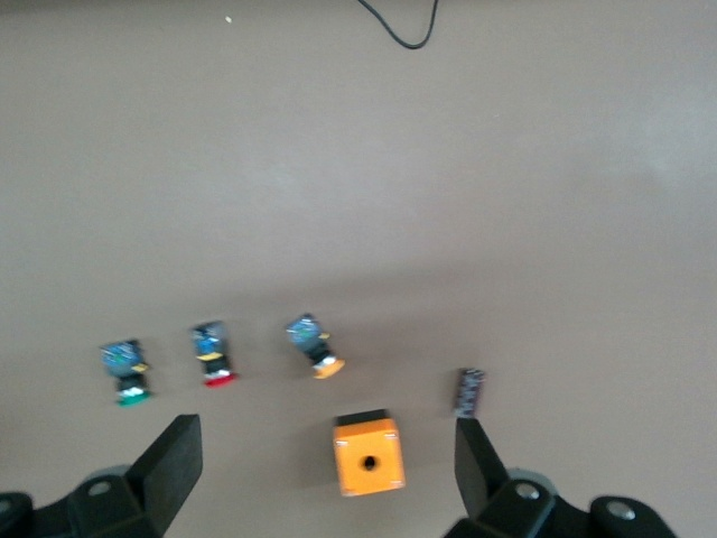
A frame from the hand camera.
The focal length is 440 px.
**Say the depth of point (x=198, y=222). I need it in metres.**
Approx. 0.540m.

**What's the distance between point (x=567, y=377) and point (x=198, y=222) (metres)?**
Approx. 0.542m.

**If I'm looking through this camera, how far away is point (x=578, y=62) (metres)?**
Approx. 0.560m.

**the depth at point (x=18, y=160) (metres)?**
Approx. 0.513m.

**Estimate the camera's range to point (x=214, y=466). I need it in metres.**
Approx. 0.579m.

